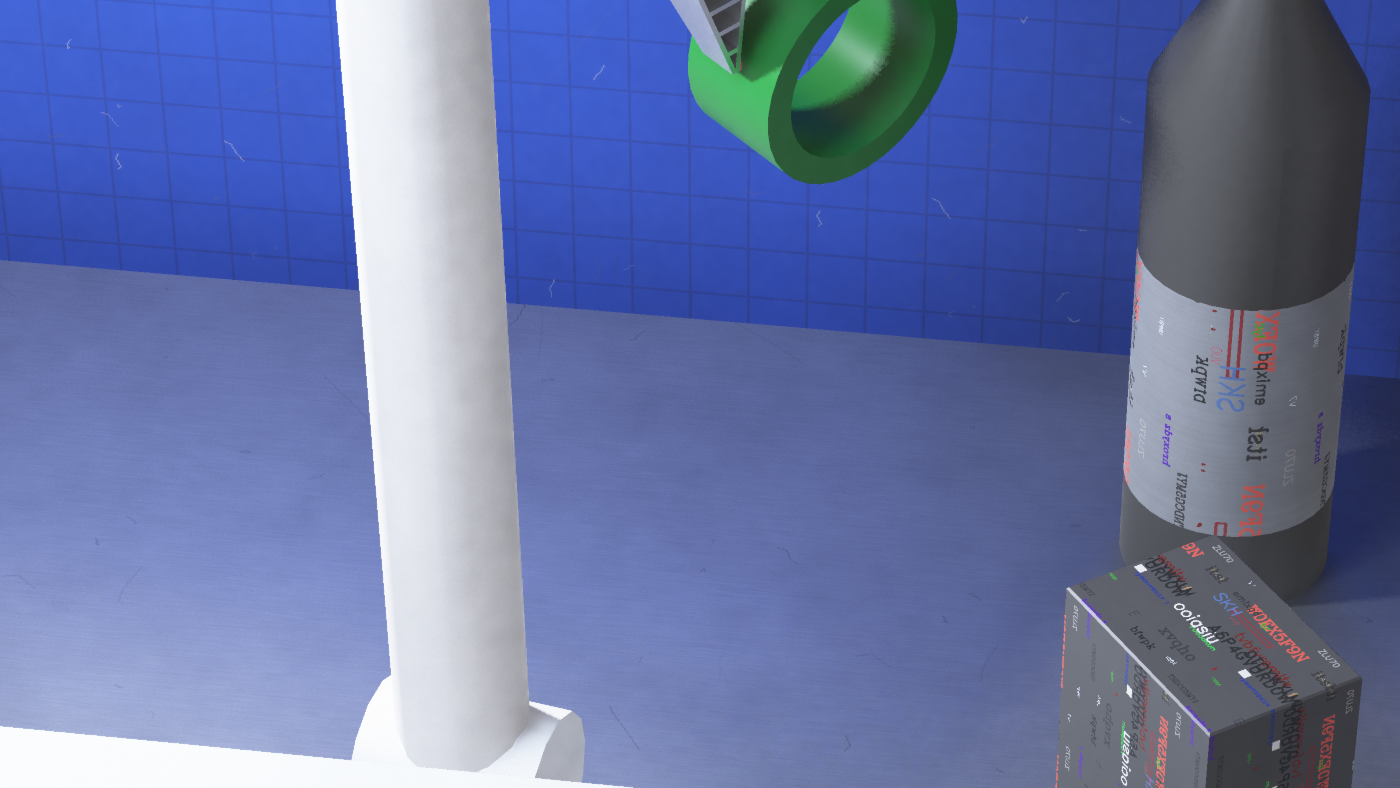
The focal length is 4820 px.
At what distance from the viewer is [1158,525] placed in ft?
6.56

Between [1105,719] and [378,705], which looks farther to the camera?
[1105,719]

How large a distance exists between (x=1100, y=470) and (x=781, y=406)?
0.14 m

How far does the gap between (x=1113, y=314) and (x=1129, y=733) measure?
19.66 inches

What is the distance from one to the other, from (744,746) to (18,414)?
38.9 cm

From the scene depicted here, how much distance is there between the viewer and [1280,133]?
6.129 ft

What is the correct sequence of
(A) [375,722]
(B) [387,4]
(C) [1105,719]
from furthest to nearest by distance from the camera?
(C) [1105,719] > (A) [375,722] > (B) [387,4]

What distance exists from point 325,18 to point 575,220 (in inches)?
5.92

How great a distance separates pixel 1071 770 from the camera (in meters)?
1.78

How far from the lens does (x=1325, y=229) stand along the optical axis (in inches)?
74.89

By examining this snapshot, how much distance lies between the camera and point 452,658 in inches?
62.02

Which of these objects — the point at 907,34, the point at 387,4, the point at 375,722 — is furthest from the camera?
the point at 907,34

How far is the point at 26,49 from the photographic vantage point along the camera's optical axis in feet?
7.24

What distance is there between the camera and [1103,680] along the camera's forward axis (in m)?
1.74

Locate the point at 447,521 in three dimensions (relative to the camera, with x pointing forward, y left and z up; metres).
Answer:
(1.538, 0.081, -0.041)

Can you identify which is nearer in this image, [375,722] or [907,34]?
[375,722]

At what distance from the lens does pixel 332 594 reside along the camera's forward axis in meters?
2.02

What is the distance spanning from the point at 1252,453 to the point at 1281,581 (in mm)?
73

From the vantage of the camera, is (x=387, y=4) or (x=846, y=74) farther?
(x=846, y=74)

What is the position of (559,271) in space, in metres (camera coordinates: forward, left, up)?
(2.237, 0.065, 0.057)

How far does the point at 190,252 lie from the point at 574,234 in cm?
18.6

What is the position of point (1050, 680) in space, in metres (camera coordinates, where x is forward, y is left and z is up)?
(1.974, -0.144, -0.117)

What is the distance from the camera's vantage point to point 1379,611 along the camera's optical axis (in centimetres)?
200.9
